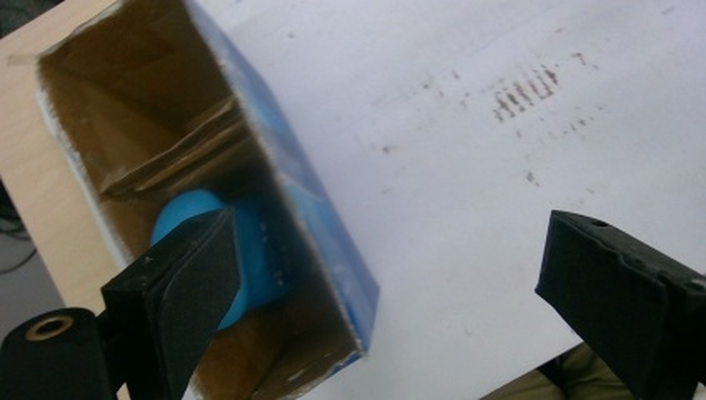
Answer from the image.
Is point column 117, row 144 nearer the camera than the bare white sheet near column 465, row 207, or is it the reverse?
Point column 117, row 144.
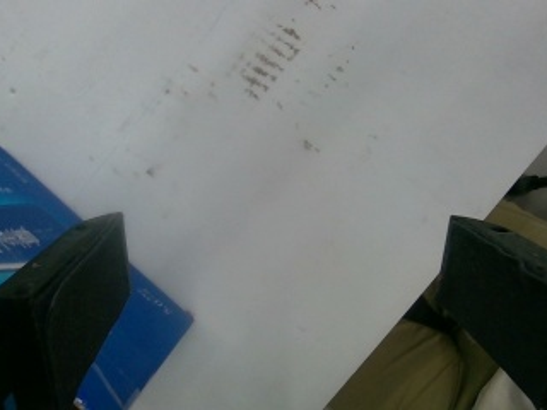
Is the carton near column 12, row 226 nearer the camera than point column 190, row 386, or is it the reverse?
The carton near column 12, row 226.
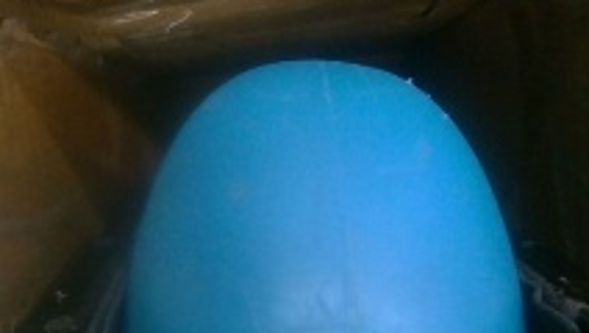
Is the open cardboard box near column 6, row 173 nearer the camera than point column 234, row 15, or is it the reverse?
The open cardboard box near column 6, row 173.
